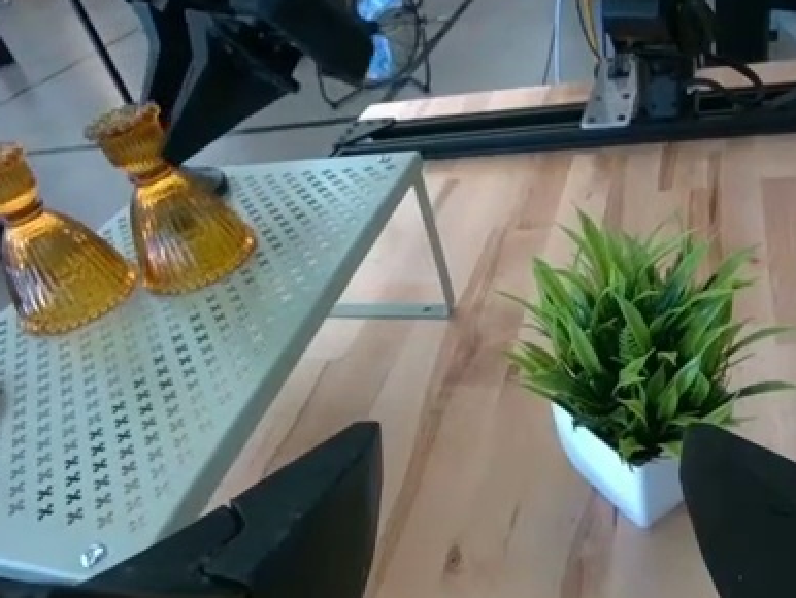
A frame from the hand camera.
1. hand right of the white pot seen at 644,491?
A: Yes
B: No
B
2. In this photo, which way must the plant travel vertically to reach the white pot seen at 644,491: up or down?
A: up
B: down
B
3. Would the fingertips undershoot the level of the plant were the gripper moved 9 cm forward along its axis?
A: Yes
B: No
A
4. Should a helper move the plant left or right, as seen here, to put it in line with the gripper?
A: left
B: right
A
